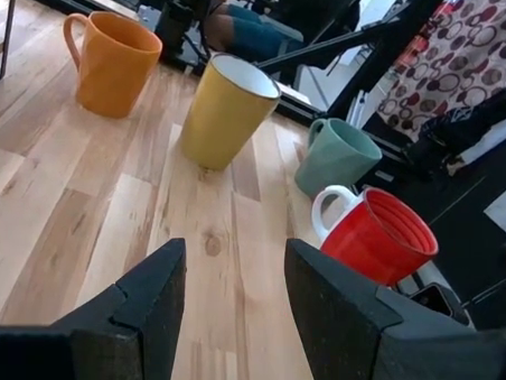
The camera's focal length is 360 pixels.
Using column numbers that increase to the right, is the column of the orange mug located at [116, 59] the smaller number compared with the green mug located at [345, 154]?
Yes.
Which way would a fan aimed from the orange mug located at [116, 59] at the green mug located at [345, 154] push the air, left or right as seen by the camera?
Right.
